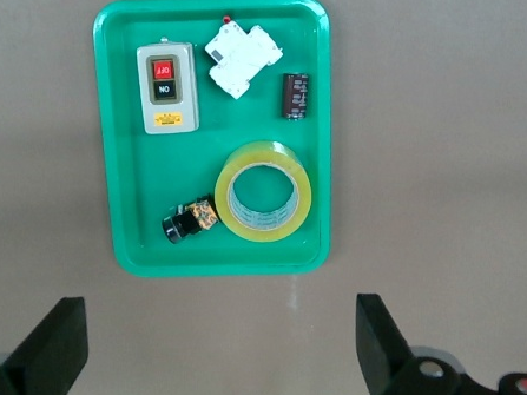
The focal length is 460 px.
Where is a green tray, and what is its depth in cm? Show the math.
Position in the image: (158, 172)
Endpoints: (102, 139), (330, 132)
Size in the image = √((330 - 102)² + (139 - 132)²) = 228 px
True size ≈ 26.4 cm
Distance = focal length × true size / size in the image = 460 × 26.4 / 228 = 53.3 cm
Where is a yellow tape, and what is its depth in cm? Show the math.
Position in the image: (252, 225)
Endpoints: (263, 142), (263, 241)
Size in the image = 241 - 142 = 99 px
True size ≈ 11.5 cm
Distance = focal length × true size / size in the image = 460 × 11.5 / 99 = 53.4 cm
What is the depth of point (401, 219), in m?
0.581
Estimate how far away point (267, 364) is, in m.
0.624
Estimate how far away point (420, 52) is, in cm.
53.8
